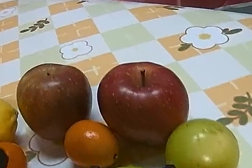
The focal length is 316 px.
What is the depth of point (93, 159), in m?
0.22
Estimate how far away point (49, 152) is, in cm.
25.7
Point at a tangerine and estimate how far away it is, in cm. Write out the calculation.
Location: (91, 143)
Endpoints: (63, 144), (118, 144)
Size in the image = 118 − 63 = 55 px
Actual size ≈ 4.1 cm
Depth = focal length × actual size ÷ size in the image = 316 × 4.1 ÷ 55 = 23.6 cm
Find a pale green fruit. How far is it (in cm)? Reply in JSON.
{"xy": [202, 151], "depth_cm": 18.4}
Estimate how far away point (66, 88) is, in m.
0.23
